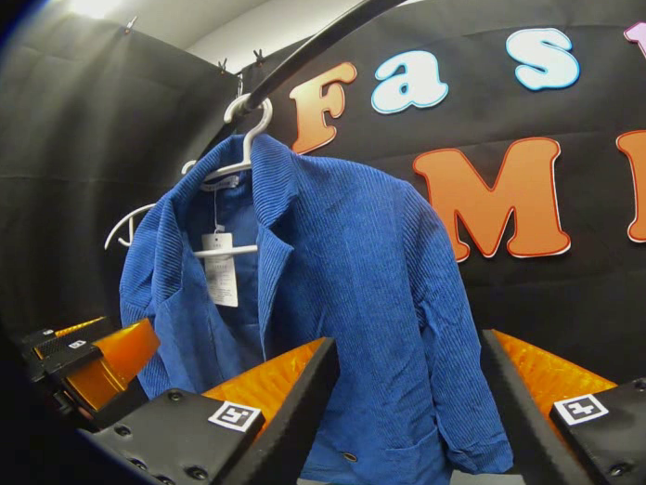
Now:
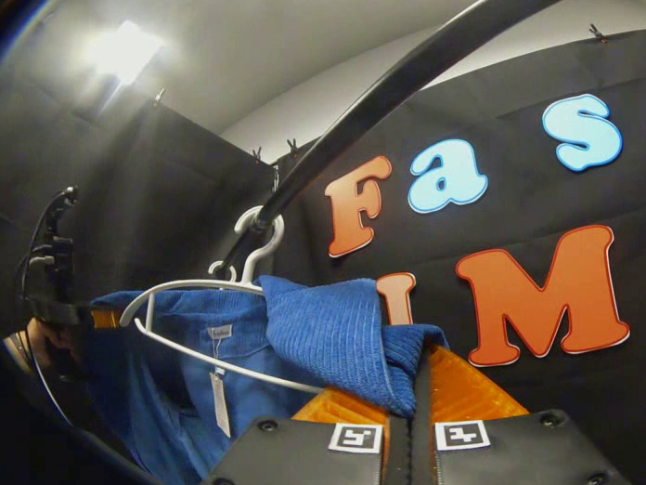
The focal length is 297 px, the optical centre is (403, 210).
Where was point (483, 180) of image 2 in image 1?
[443, 87]
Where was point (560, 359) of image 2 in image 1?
[506, 261]
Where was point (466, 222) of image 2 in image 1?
[424, 123]
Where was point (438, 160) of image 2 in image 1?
[402, 67]
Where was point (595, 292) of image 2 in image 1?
[540, 198]
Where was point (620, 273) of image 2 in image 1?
[564, 185]
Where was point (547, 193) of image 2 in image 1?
[502, 105]
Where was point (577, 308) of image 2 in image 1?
[523, 212]
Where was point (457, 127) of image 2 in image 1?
[423, 41]
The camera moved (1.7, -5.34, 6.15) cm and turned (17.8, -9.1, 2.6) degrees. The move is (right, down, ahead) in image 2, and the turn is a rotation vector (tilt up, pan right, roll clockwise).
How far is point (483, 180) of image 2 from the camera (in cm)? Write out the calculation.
In image 1: (443, 87)
Lens distortion: too large to triangulate
Estimated depth ≈ 72.0 cm
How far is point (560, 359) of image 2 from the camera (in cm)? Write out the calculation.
In image 1: (506, 261)
Lens distortion: too large to triangulate
Estimated depth ≈ 49.2 cm
